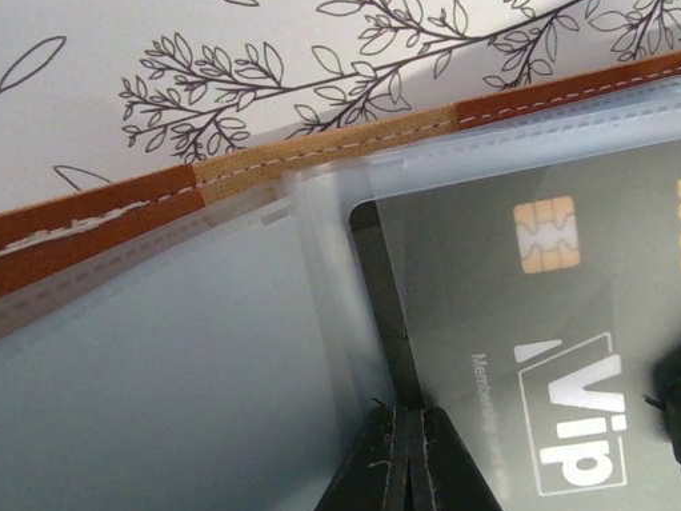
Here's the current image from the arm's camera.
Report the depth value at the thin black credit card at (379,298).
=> 87 millimetres
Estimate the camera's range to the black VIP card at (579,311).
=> 85 millimetres
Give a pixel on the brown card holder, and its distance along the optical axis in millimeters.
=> (5,251), 81 millimetres
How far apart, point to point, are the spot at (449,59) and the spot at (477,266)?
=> 32 millimetres
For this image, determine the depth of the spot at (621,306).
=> 84 millimetres
